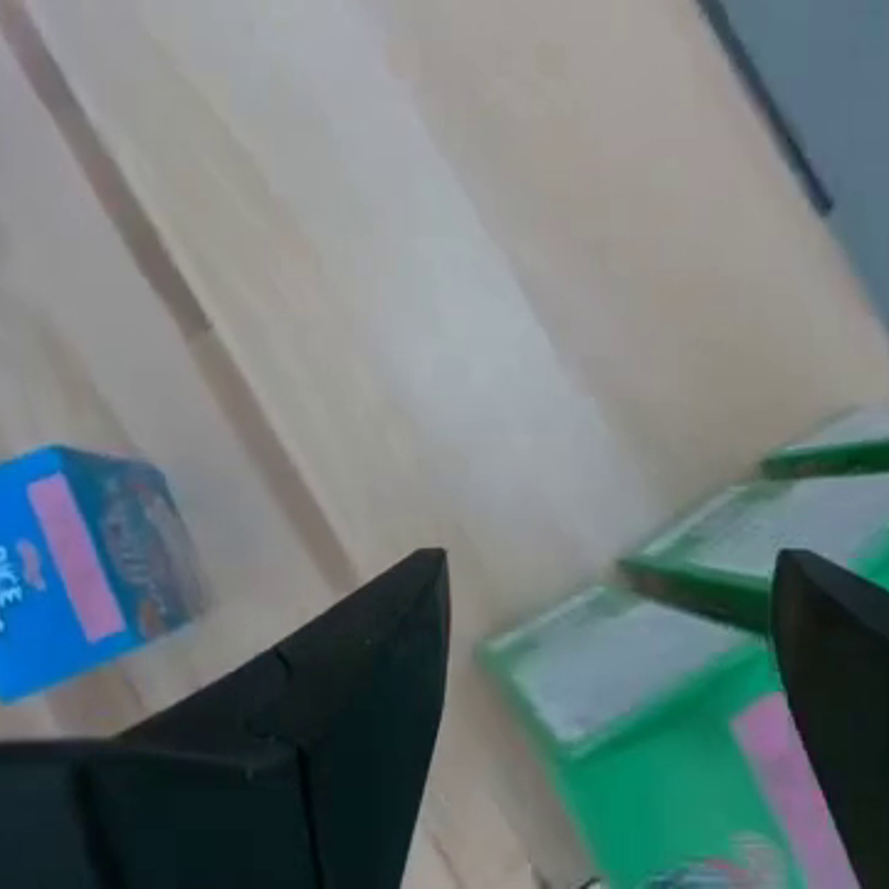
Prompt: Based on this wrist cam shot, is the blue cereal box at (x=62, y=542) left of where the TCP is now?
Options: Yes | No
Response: Yes

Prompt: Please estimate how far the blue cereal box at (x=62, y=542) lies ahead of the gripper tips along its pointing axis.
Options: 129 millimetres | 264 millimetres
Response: 129 millimetres

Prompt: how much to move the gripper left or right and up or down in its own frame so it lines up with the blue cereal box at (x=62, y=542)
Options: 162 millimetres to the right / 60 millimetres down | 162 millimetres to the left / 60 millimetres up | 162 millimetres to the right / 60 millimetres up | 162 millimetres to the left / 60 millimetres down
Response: 162 millimetres to the left / 60 millimetres down

